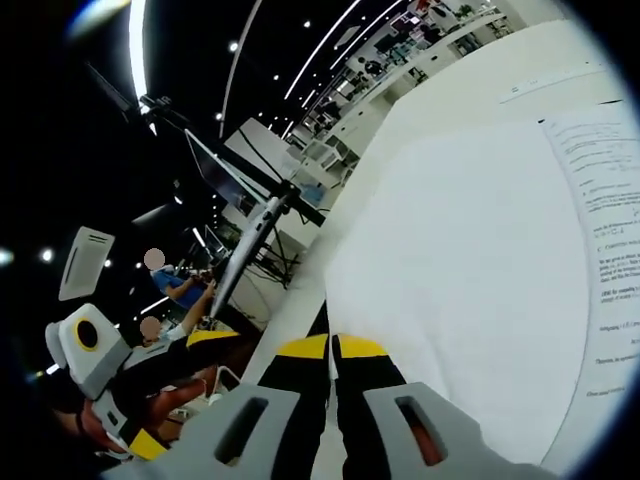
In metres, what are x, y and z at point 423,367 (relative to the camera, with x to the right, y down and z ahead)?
(0.067, 0.086, 0.119)

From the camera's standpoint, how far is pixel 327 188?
3.566 meters

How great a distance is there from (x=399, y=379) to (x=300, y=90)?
5940 mm

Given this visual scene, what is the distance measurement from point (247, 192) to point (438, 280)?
362 mm

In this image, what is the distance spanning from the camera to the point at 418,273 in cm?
18.2

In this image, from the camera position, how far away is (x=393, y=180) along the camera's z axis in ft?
1.117

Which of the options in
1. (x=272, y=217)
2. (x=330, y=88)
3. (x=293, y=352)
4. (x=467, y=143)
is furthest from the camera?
(x=330, y=88)

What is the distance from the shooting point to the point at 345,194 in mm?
519

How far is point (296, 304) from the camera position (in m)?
0.365

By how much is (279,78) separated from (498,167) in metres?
5.303

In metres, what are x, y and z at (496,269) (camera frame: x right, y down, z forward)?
(0.116, 0.017, 0.111)

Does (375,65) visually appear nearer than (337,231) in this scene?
No

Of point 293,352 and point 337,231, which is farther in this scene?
point 337,231

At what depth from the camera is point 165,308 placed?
405.6cm

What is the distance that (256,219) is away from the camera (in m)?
0.405

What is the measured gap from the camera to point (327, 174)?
3.301 meters
